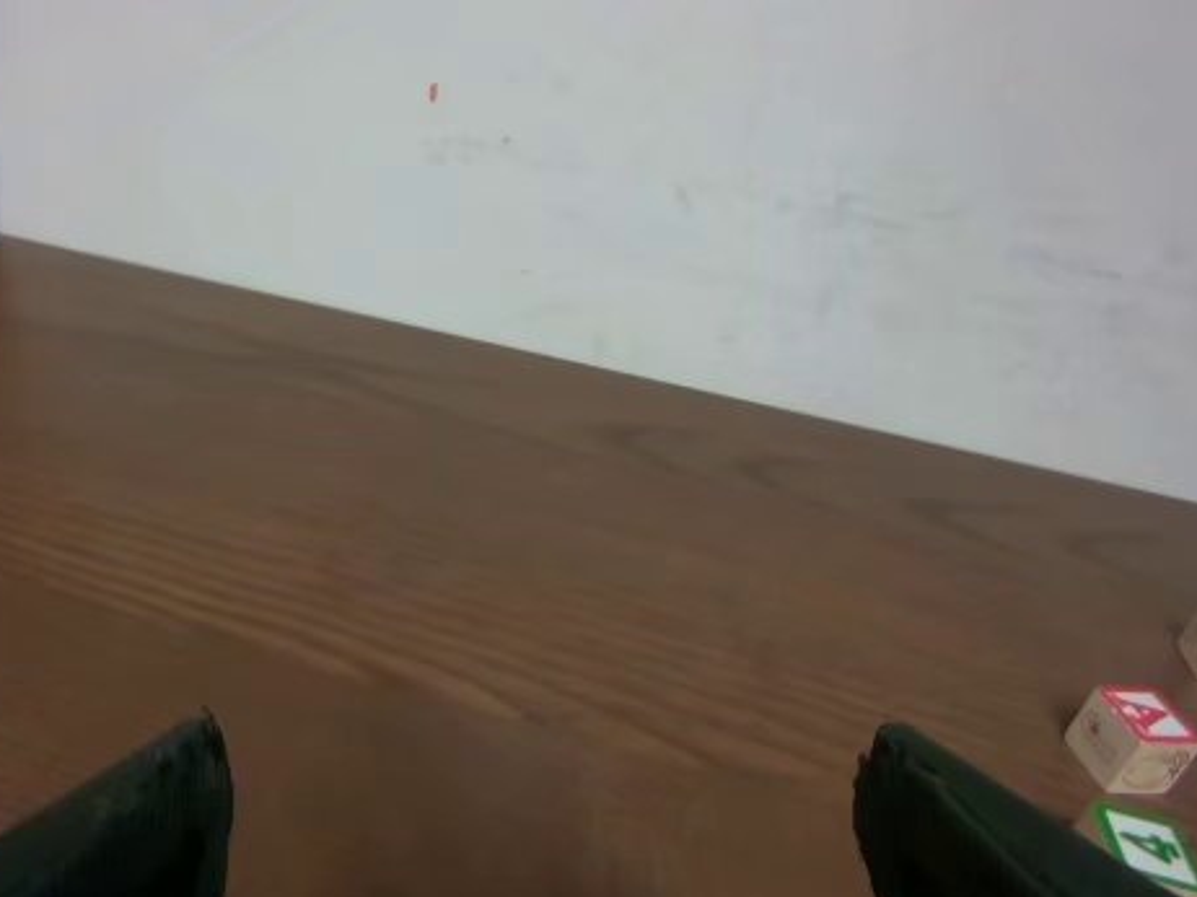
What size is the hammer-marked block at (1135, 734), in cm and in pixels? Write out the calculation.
Physical span ≈ 4.2 cm
Edge pixels: (1093, 777), (1168, 702)
Span in pixels = √((1168 − 1093)² + (777 − 702)²) = 106 px
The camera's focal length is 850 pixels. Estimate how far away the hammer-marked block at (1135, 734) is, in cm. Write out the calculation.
Depth = focal length × physical span / span in pixels = 850 × 4.2 / 106 = 33.7 cm
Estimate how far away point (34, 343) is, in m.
0.515
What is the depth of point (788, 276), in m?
0.561
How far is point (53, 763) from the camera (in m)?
0.273
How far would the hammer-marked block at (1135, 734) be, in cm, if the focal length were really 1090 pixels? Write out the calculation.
Depth = focal length × physical span / span in pixels = 1090 × 4.2 / 106 = 43.2 cm
